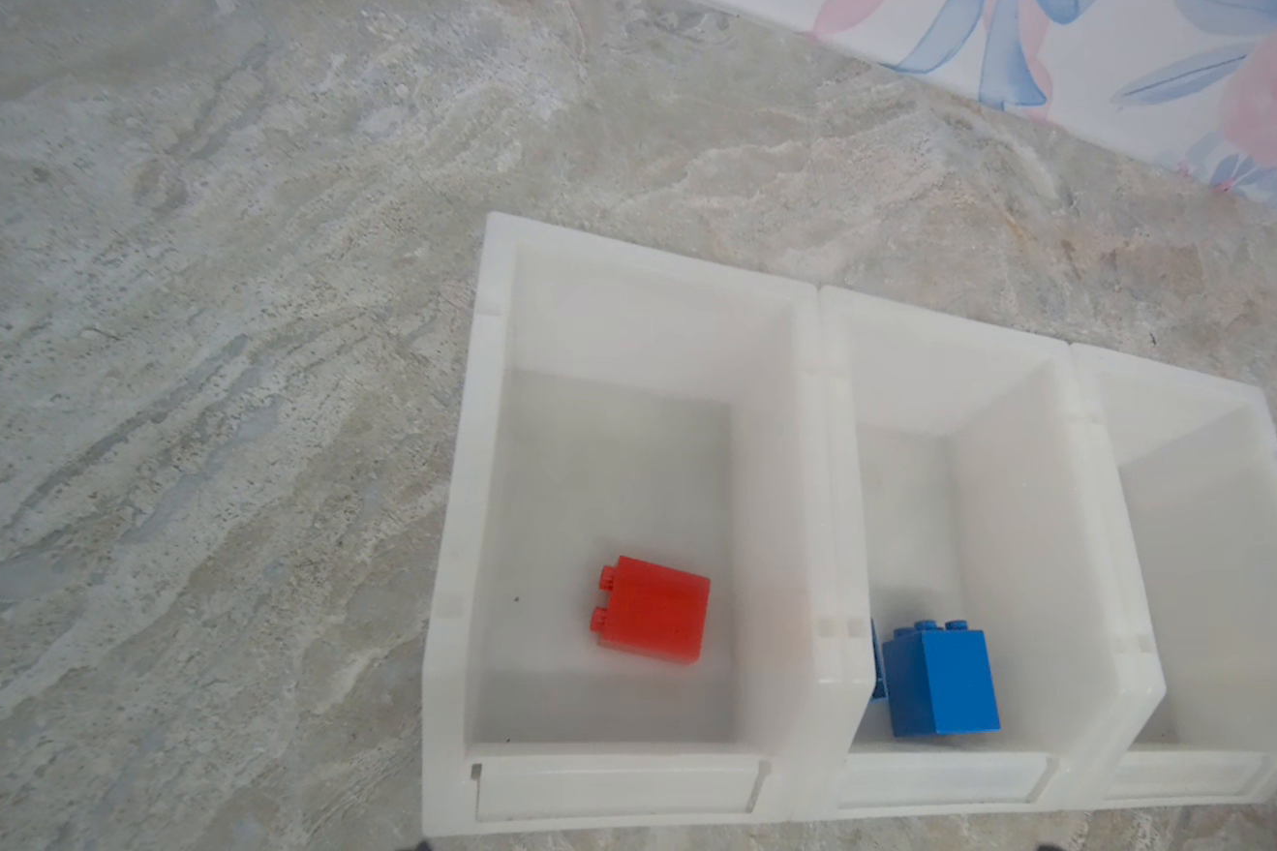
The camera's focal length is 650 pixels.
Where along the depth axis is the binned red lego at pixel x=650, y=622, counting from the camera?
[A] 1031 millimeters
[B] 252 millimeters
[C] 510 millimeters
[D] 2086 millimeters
B
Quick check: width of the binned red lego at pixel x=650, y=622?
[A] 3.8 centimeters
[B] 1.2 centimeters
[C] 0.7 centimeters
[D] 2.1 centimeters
A
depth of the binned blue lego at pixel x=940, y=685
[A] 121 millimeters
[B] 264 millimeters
B
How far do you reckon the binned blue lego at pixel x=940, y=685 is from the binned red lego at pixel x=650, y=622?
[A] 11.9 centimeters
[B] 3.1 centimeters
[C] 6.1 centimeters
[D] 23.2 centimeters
A
